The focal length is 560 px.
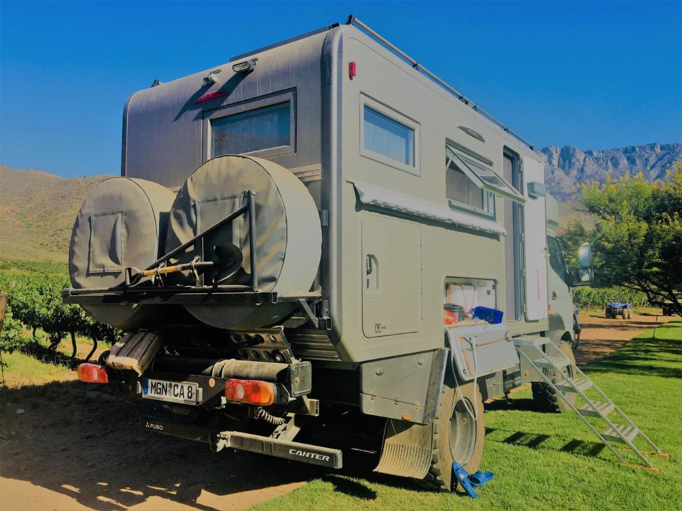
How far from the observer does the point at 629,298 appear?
46.2m

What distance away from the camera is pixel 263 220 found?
3531 mm

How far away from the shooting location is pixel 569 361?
271 inches

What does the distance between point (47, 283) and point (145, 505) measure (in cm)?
1222

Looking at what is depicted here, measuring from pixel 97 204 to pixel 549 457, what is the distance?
16.1 ft

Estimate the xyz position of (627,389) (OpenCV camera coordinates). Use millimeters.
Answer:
(5065, 2379, 9836)

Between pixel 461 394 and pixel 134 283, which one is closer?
pixel 134 283

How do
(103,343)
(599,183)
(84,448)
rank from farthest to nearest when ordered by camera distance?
(599,183), (103,343), (84,448)

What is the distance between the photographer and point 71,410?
747 centimetres

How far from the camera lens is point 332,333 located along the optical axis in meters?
3.72

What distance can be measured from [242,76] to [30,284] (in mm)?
14060

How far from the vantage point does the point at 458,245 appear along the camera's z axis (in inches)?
208

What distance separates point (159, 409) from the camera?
7.62 meters

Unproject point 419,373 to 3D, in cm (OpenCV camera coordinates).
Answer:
(64, 96, 451)

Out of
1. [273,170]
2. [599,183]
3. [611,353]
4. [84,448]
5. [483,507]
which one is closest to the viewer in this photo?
[273,170]

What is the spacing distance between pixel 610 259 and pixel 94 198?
15676mm

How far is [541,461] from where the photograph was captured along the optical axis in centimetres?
555

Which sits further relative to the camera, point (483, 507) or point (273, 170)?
point (483, 507)

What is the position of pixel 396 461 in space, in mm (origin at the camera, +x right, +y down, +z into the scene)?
(446, 1642, 4430)

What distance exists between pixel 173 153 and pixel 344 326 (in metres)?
2.32

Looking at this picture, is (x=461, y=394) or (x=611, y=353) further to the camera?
(x=611, y=353)

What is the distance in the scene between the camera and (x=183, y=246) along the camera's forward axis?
11.9 feet

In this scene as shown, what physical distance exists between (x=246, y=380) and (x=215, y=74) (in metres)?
2.58
